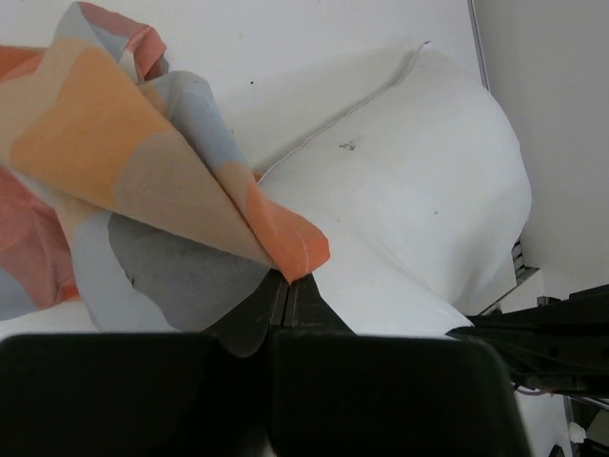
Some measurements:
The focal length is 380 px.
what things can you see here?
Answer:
a multicoloured cloth, a white pillow, a pale surface, dark gripper jaws and a black mechanical part on the right.
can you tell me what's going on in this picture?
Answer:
a dark gripper has its tips at the edge of an orange, grey and tan patterned cloth, with a white pillow lying next to it on a pale surface.
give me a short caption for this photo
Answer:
a gripper at the edge of a colourful cloth beside a plain white pillow.
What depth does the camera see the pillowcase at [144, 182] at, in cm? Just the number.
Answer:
16.0
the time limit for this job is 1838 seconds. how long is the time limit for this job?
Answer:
the time limit is 1838 seconds.
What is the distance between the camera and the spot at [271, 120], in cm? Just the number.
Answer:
49.7
